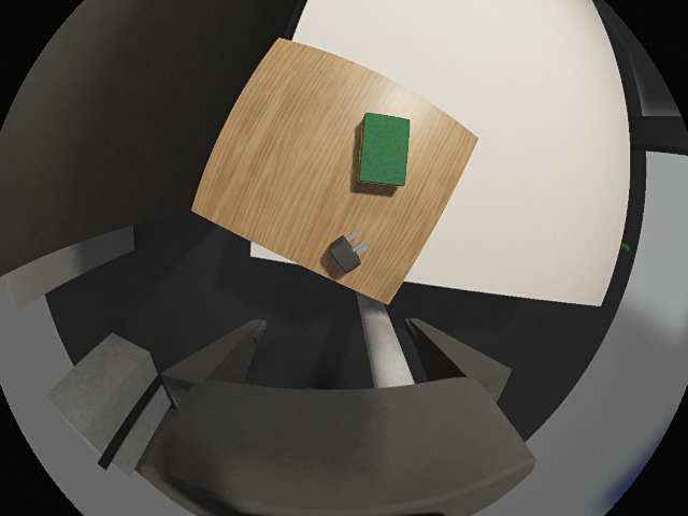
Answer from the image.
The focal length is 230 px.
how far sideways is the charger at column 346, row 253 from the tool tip Right: 1.4 cm.
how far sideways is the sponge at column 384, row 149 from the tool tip Right: 5.9 cm.
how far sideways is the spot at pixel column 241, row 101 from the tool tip Left: 13.0 cm.
